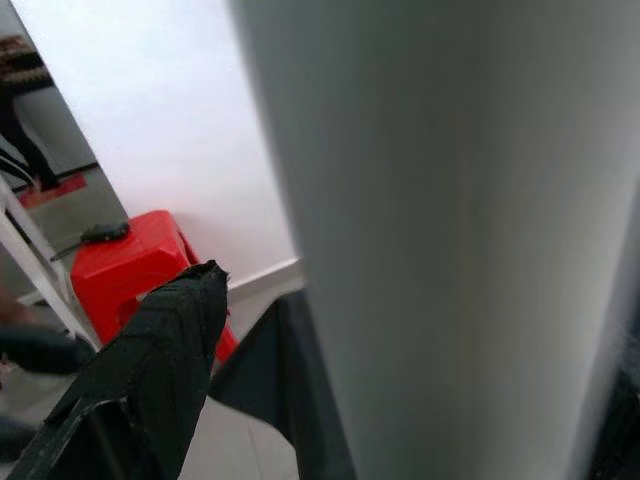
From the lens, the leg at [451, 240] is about 8.0 centimeters away.
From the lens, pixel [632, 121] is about 7.1 centimeters away.
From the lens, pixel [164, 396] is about 7.1 centimeters away.
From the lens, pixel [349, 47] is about 7.4 centimeters away.
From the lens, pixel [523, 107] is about 6.5 centimeters away.
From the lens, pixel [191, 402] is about 8.0 centimeters away.
